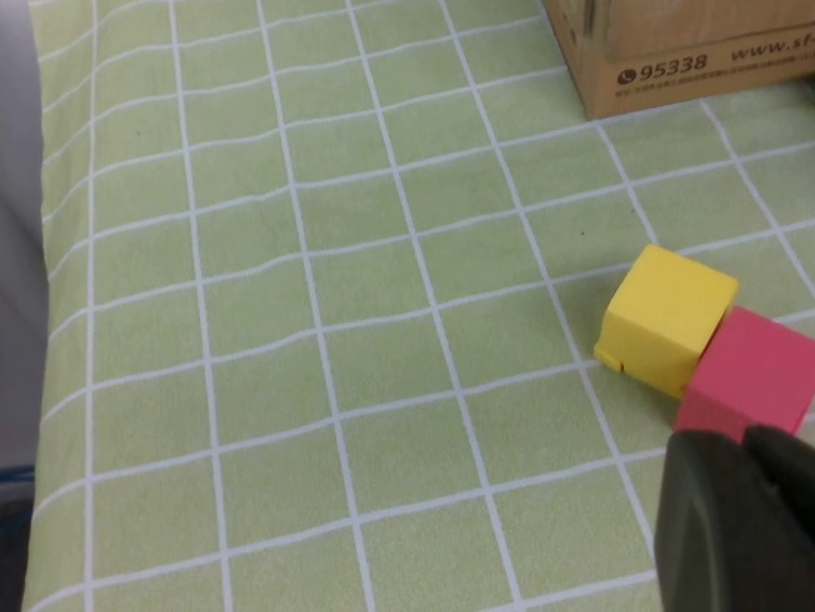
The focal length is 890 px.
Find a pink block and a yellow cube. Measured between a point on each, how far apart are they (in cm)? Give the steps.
Pink block: pixel (760, 371), depth ~ 30.1 cm
Yellow cube: pixel (672, 301), depth ~ 32.0 cm
Gap in the image plane ~ 3.2 cm
Depth gap = 32.0 - 30.1 = 1.9 cm
Straight-line distance = sqrt(gap in the image plane**2 + depth gap**2) = sqrt(3.2**2 + 1.9**2) = 3.7 cm
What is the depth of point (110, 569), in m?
0.32
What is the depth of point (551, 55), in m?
0.46
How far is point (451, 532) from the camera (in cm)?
31.7
